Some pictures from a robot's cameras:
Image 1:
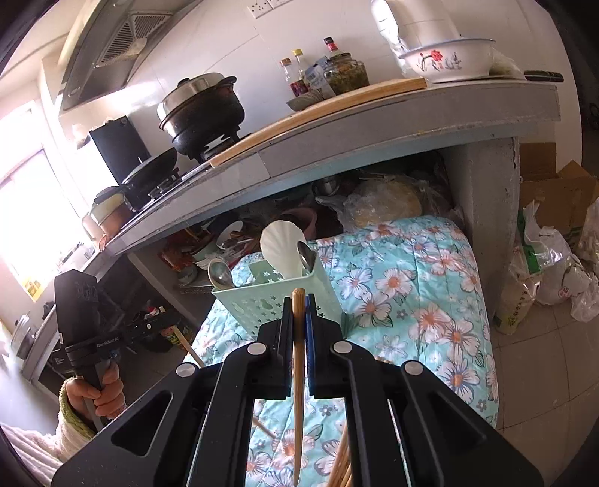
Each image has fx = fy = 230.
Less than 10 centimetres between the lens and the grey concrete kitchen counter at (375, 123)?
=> nope
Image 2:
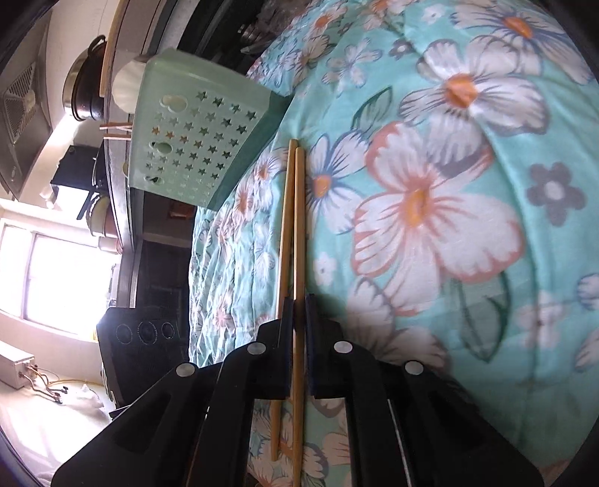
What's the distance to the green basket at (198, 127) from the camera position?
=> 18.4 centimetres
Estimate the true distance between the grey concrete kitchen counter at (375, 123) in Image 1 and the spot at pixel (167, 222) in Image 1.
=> 60.3 centimetres
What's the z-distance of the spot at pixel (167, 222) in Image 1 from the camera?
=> 60.8 centimetres
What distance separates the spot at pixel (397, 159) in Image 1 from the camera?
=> 65.9 centimetres
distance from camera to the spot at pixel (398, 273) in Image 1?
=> 38.1 centimetres
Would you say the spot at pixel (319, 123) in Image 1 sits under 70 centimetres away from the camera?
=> yep
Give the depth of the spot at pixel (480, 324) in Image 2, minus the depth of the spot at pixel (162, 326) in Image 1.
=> -17.0 centimetres
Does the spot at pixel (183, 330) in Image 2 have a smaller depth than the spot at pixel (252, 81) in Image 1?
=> nope
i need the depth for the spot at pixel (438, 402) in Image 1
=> 4.9 centimetres
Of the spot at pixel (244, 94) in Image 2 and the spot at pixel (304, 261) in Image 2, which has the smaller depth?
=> the spot at pixel (304, 261) in Image 2
